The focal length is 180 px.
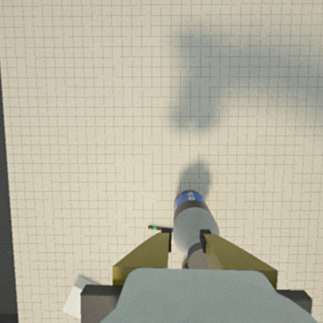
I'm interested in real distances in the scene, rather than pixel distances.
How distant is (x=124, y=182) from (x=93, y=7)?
340mm

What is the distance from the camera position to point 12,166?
39.3 cm

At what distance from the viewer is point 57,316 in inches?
16.26

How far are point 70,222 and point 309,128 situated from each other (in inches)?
20.41

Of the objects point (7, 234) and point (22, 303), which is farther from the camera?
point (7, 234)

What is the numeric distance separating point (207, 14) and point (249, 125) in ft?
0.737

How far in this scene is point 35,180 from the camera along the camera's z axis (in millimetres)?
392

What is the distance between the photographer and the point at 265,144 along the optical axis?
348 mm

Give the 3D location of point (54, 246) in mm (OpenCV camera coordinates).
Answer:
(-224, 179, 400)

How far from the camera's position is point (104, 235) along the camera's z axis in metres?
0.390

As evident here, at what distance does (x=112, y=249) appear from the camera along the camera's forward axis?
391 millimetres

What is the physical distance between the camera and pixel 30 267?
0.408 meters

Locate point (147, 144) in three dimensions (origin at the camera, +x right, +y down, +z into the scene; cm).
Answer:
(-2.8, -3.3, 36.7)

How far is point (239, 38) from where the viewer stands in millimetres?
336

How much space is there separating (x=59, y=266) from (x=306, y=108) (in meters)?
0.602

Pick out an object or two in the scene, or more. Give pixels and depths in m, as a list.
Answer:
- bottle [191,226]: 0.216 m
